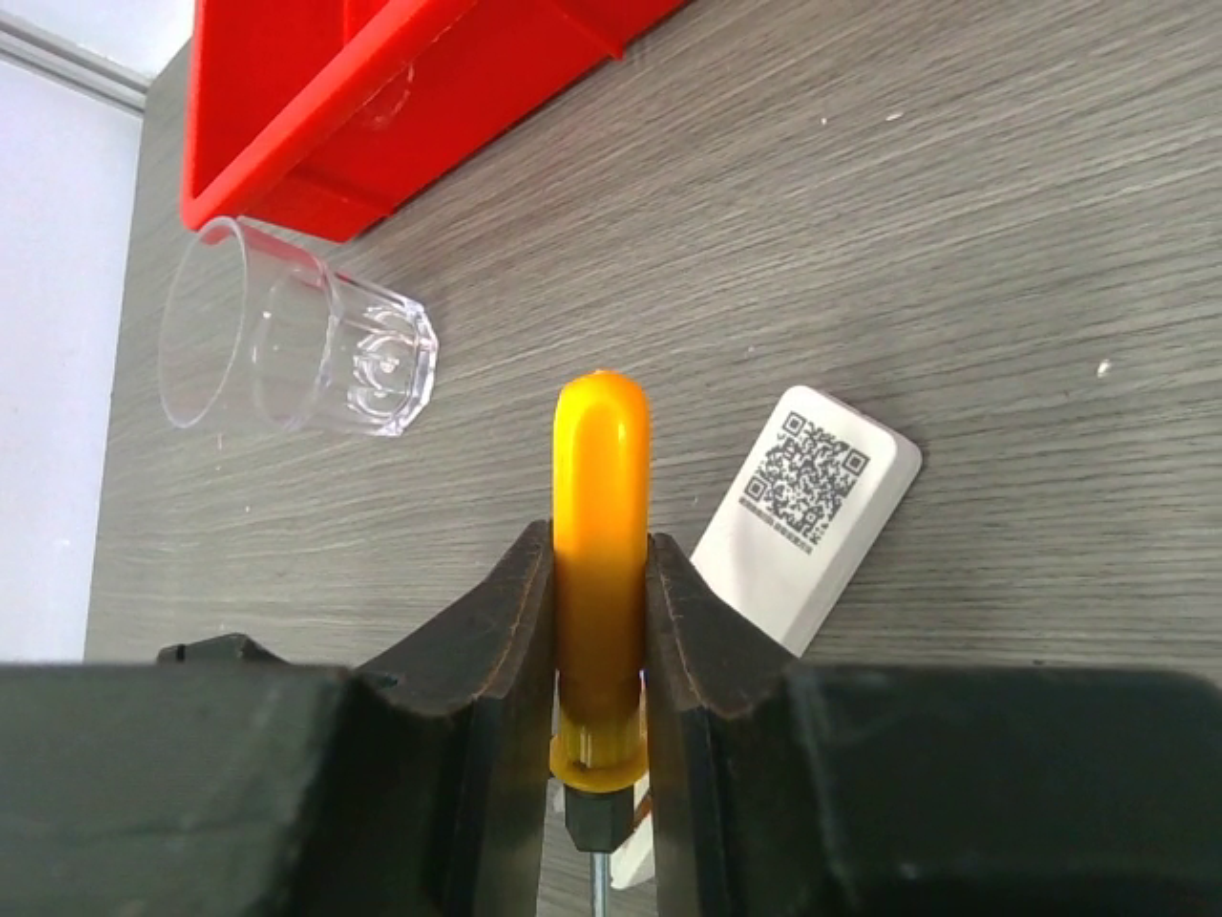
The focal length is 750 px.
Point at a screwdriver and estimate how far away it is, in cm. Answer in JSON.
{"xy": [600, 434], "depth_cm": 11.5}
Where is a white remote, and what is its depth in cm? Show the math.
Position in the image: (825, 476)
Edge pixels: (737, 474), (864, 555)
Span in the image = sqrt((864 - 737)**2 + (555 - 474)**2) = 151 px
True span ~ 3.8 cm
Depth = focal length * true span / span in the image = 750 * 3.8 / 151 = 18.9 cm
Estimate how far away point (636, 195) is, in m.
0.265
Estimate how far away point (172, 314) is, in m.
0.313
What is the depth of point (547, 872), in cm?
25.4
